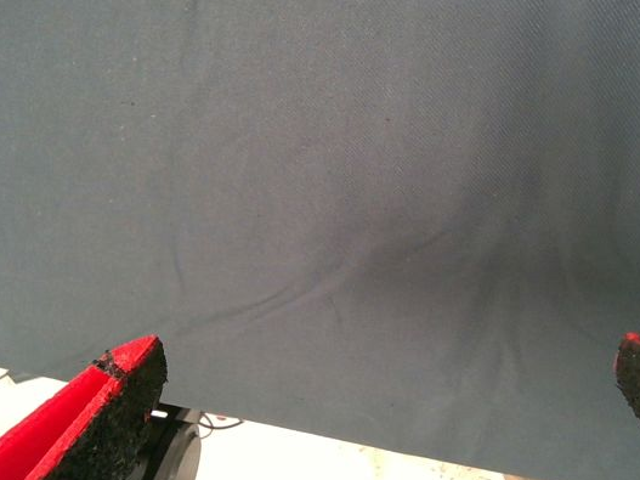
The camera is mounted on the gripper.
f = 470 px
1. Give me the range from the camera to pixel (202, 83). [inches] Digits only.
7.6
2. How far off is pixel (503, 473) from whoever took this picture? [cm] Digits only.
26.7
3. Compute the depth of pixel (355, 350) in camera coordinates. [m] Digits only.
0.245
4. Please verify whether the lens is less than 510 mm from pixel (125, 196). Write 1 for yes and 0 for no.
1
